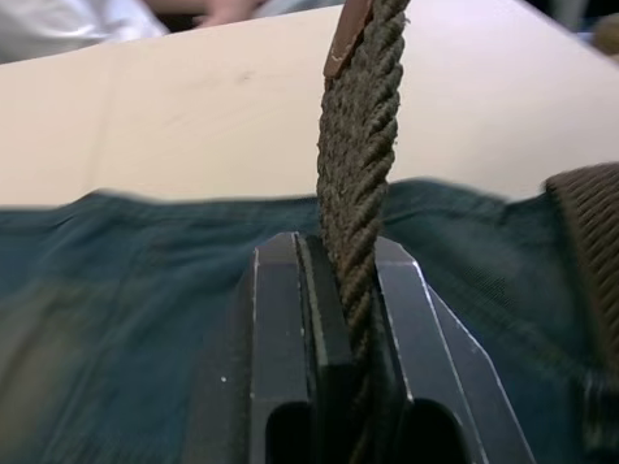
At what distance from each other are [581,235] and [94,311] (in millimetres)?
225

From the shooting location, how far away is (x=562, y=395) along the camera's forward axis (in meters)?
0.18

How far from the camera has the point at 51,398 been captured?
208 mm

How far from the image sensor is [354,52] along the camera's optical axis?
0.09m

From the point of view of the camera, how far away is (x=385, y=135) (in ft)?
0.24

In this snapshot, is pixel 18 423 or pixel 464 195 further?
pixel 464 195

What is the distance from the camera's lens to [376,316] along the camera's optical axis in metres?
0.07

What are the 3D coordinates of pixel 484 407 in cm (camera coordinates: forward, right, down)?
(5.9, 2.0, 2.0)

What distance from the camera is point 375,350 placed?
0.208ft

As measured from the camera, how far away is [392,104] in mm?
74

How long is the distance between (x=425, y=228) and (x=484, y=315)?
0.195ft

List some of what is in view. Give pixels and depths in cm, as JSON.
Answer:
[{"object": "braided belt", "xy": [356, 182], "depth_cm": 7.3}]

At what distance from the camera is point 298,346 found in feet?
0.20

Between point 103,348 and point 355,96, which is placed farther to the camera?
point 103,348

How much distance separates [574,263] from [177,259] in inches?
7.42

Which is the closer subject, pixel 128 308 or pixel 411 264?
pixel 411 264

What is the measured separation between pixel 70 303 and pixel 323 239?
210 millimetres

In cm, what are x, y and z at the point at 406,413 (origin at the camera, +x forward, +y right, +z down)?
(5.6, 1.1, 2.0)
